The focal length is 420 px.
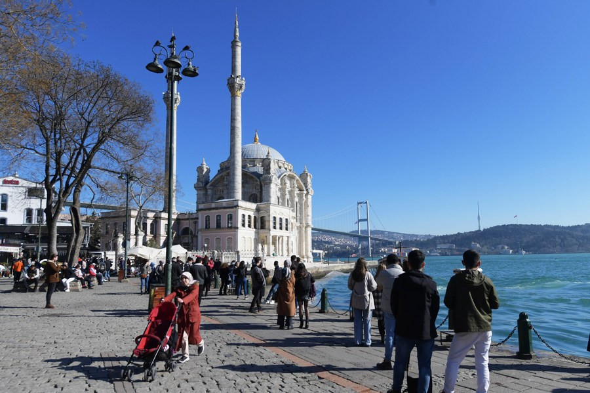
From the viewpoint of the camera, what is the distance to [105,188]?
23.2 meters

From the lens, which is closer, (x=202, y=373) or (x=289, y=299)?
(x=202, y=373)

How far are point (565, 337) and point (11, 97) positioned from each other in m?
17.8

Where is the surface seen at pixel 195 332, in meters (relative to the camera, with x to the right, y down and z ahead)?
(-1.52, 2.06, 6.41)

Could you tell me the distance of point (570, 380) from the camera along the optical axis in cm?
583

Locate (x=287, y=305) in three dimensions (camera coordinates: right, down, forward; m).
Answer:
(-0.17, 2.42, 9.39)

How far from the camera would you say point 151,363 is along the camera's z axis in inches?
215

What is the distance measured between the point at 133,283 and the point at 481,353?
2298 centimetres

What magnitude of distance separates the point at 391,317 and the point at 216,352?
299 cm

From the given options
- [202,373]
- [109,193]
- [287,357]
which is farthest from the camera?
[109,193]

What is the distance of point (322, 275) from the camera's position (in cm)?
5541

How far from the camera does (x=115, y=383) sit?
17.4 feet

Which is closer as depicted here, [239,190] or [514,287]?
[514,287]

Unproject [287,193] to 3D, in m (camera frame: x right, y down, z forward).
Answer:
(-1.12, -0.39, 62.72)

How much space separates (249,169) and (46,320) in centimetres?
5335

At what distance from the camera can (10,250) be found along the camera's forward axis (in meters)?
33.7

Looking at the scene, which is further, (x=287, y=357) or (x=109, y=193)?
(x=109, y=193)

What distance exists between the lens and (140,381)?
215 inches

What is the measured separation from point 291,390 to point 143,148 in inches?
773

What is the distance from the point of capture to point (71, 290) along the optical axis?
1838 centimetres

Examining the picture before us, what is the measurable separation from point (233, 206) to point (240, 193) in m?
3.60

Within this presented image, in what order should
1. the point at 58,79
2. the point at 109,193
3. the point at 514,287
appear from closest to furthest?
1. the point at 58,79
2. the point at 109,193
3. the point at 514,287

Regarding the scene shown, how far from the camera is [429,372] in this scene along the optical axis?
4719 mm
